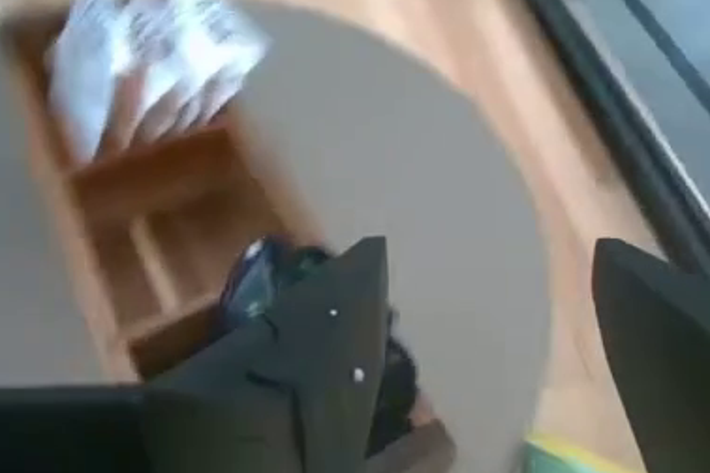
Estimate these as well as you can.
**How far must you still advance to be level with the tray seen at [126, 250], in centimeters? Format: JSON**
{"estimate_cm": 12.9}

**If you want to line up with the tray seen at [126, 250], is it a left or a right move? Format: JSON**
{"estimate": "left"}

